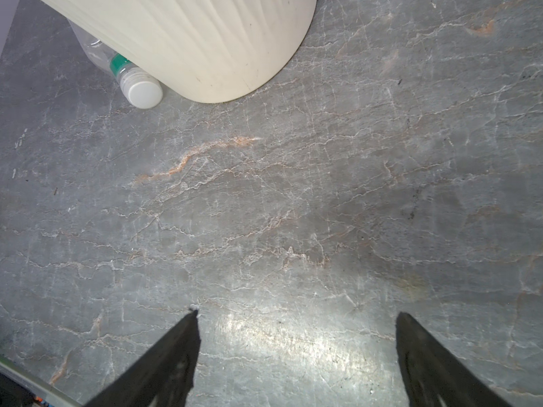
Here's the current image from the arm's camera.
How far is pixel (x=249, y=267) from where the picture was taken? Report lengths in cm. 22.8 centimetres
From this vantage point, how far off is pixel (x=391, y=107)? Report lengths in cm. 19.4 centimetres
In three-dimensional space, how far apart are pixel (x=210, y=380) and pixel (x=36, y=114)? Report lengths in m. 0.479 metres
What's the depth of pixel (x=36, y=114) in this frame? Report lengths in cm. 41.9 centimetres
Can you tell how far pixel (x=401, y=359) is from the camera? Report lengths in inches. 3.4 inches
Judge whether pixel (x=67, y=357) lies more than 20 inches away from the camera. No
